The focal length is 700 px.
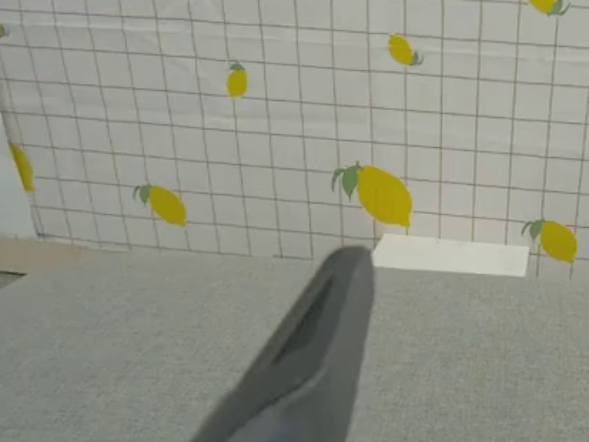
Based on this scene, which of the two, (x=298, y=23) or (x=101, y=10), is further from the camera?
(x=101, y=10)

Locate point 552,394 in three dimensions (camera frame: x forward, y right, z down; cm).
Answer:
(35.5, 13.4, 9.3)

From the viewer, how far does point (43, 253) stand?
1.291 meters

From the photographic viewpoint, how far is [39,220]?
4.182 ft

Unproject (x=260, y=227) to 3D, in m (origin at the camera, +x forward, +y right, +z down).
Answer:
(1.133, -0.050, 0.009)

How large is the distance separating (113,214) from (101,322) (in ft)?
2.460

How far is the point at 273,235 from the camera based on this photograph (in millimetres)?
1131

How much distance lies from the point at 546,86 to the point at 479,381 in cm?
61.6

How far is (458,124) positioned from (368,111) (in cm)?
12.7

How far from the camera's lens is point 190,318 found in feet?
1.577

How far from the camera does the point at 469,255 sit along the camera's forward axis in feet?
3.214

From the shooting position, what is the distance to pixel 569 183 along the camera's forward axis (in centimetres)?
92.3

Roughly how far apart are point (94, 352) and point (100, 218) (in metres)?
0.803

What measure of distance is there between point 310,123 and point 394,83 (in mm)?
140

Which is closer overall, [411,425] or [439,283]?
[411,425]

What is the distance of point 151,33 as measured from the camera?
105.3cm

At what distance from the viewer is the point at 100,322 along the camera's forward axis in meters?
0.490

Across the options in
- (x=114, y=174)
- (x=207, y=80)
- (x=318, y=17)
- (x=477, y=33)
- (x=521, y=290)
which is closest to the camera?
(x=521, y=290)

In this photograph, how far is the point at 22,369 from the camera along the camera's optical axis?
451 mm

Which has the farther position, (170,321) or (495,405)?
(170,321)

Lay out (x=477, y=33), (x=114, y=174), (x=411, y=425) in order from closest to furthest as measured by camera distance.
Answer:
(x=411, y=425) < (x=477, y=33) < (x=114, y=174)

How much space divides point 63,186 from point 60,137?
0.084 metres

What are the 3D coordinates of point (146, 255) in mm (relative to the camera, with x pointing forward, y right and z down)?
(584, -110, 26)
